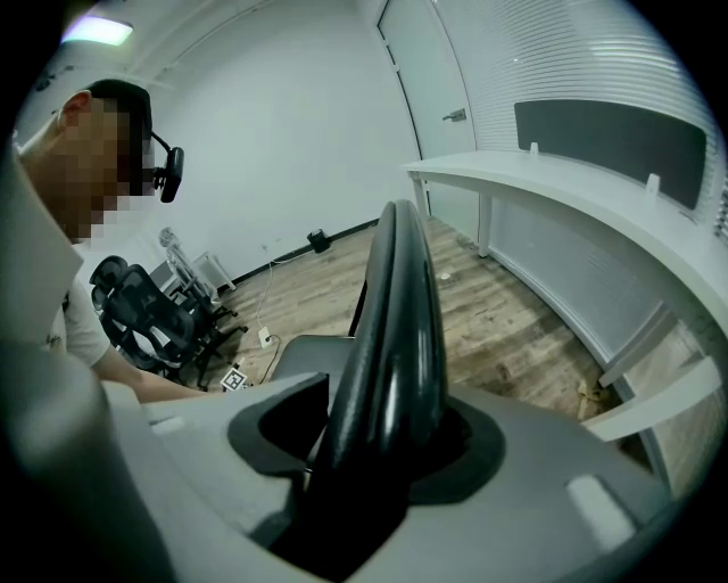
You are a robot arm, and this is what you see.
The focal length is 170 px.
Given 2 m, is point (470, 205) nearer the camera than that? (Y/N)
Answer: Y
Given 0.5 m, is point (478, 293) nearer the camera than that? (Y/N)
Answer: N
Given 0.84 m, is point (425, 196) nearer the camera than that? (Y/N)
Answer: N
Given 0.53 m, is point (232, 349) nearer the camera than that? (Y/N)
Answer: N
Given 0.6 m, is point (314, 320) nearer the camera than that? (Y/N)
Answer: N
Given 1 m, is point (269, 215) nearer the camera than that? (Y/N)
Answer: N
